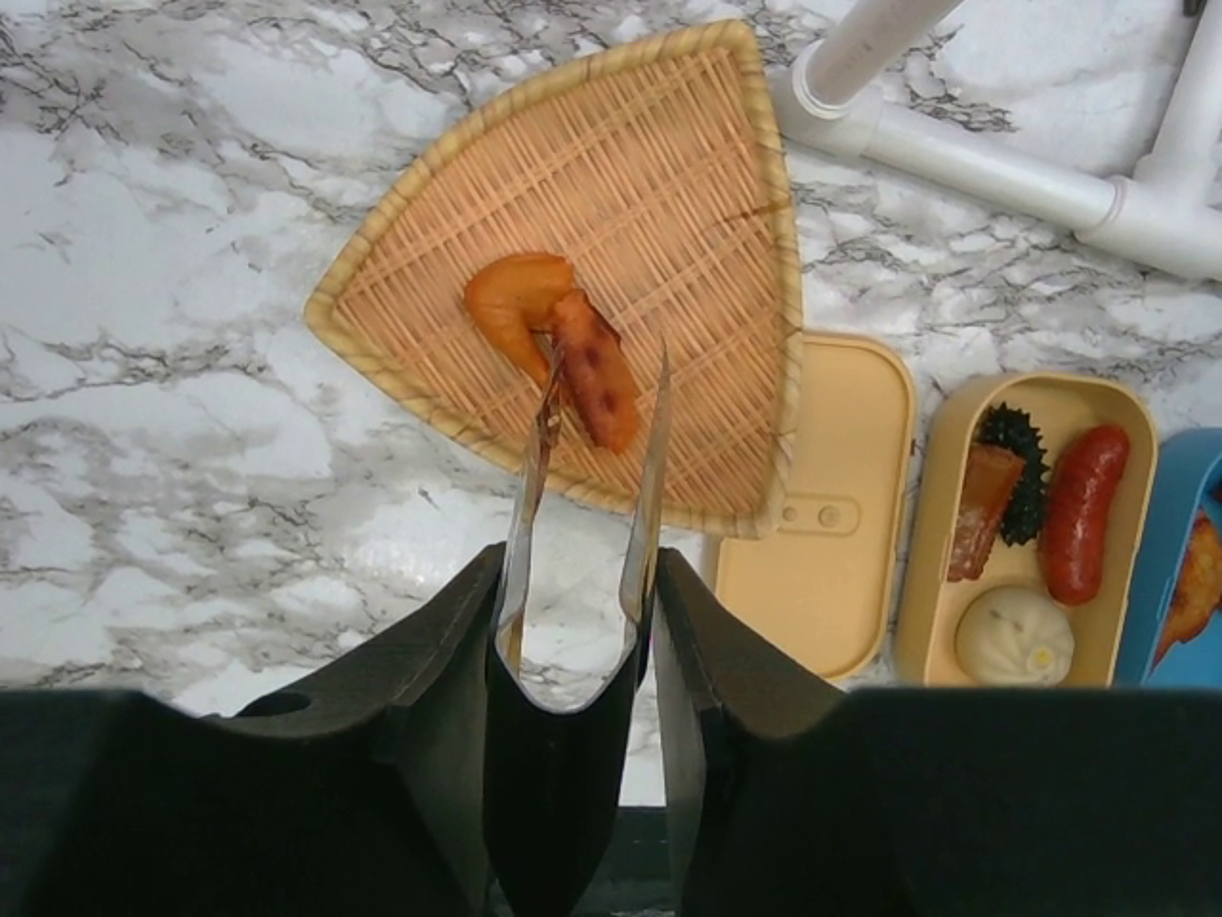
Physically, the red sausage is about 9.3 cm in length.
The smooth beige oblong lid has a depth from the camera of 39.6 cm.
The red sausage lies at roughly 37.9 cm from the camera.
